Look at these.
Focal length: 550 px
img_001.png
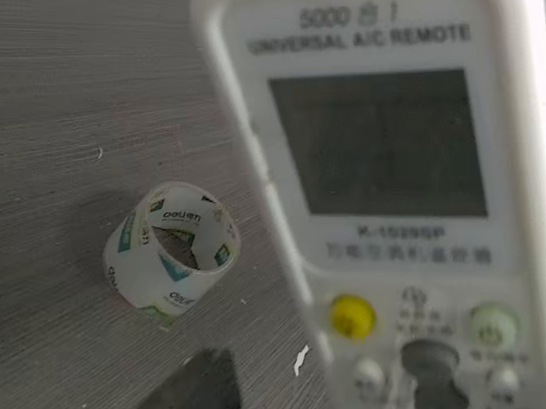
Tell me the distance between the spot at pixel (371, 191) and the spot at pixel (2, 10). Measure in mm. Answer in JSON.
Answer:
{"answer_mm": 602}
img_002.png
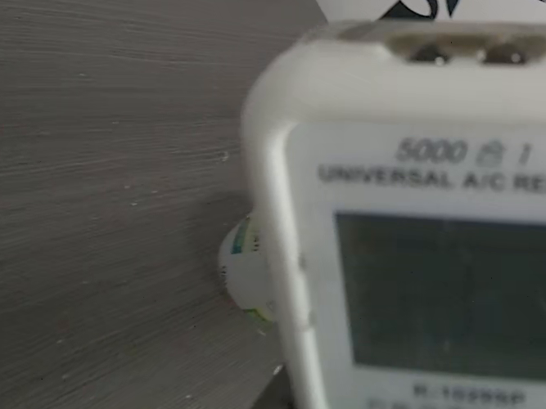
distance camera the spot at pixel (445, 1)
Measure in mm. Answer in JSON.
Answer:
{"answer_mm": 805}
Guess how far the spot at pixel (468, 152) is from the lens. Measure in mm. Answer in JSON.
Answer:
{"answer_mm": 52}
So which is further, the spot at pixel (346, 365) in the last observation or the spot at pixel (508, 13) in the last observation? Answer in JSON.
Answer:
{"answer": "spot at pixel (508, 13) in the last observation"}
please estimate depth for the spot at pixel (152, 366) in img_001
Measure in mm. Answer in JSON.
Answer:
{"answer_mm": 476}
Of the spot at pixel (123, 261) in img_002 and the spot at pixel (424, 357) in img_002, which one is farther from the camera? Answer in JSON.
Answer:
{"answer": "spot at pixel (123, 261) in img_002"}
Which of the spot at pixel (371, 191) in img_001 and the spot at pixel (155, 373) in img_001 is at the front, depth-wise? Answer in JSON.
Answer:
{"answer": "spot at pixel (371, 191) in img_001"}
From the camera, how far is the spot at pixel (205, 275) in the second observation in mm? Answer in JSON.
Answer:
{"answer_mm": 501}
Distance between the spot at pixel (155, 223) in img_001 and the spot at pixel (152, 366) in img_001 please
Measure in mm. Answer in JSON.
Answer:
{"answer_mm": 108}
